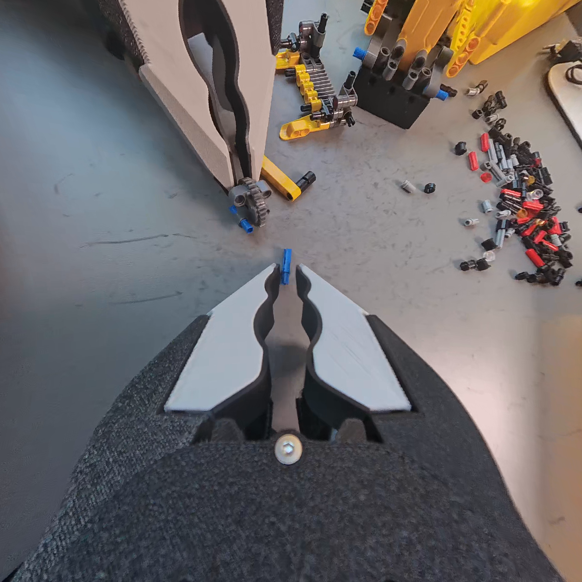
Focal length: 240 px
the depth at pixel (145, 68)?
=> Around 4.0 in
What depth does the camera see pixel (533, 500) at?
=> Around 6.2 in
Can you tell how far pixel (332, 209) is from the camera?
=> Around 6.9 in
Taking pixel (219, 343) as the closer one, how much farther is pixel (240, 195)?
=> Around 2.1 in
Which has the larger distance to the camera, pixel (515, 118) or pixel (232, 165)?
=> Pixel (515, 118)
